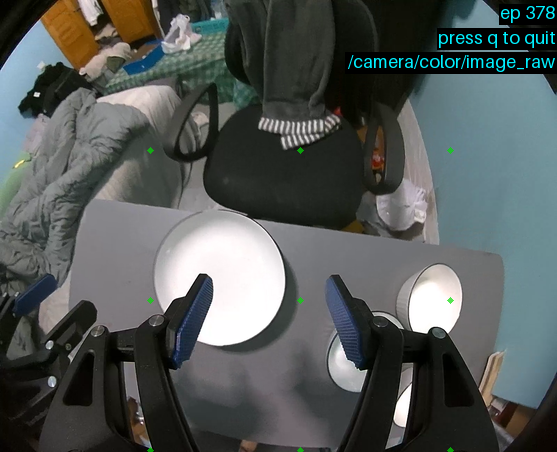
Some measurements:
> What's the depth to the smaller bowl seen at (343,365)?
Estimated at 241mm.
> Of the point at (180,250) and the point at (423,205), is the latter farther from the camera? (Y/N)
Y.
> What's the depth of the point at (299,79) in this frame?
Somewhere near 535mm.
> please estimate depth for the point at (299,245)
About 307mm.
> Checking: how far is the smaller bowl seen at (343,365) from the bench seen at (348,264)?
Best guess: 150mm.
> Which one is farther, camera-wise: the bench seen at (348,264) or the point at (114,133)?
That would be the point at (114,133).
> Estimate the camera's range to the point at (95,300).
It's roughly 298mm from the lens.
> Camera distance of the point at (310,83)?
Estimated at 538mm.
